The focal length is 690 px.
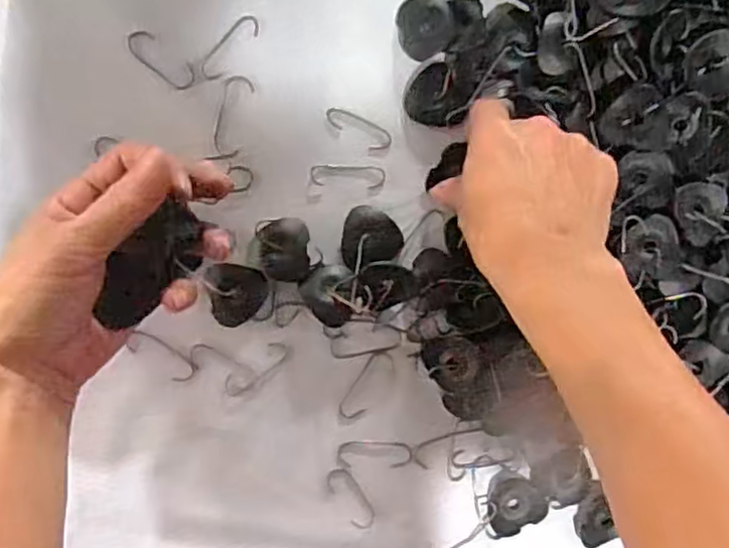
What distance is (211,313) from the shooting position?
39.4cm

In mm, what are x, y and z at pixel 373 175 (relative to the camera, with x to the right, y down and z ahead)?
(5, -57, 402)

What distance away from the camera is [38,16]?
376mm

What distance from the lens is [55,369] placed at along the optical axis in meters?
0.295

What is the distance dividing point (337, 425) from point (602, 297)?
18.7 cm

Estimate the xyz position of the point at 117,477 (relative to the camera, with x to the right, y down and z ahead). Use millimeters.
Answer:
(-140, 116, 393)

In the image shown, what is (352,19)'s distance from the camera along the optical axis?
0.395 meters

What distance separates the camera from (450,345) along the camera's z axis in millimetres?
402

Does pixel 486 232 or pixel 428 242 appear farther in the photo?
pixel 428 242

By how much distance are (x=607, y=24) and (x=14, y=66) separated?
32.6 centimetres

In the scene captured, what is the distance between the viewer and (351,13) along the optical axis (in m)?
0.395

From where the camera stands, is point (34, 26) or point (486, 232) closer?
point (486, 232)

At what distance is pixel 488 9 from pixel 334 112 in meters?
0.109

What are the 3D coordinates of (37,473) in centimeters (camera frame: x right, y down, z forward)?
(-13.4, 8.2, 28.4)

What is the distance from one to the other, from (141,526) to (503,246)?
262 millimetres

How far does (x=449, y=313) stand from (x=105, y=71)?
236 mm

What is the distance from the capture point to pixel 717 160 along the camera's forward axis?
15.31 inches

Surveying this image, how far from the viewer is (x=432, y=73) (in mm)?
396

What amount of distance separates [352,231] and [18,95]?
19.8 cm

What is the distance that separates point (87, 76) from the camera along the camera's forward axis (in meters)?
0.379

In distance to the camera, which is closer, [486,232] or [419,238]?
[486,232]
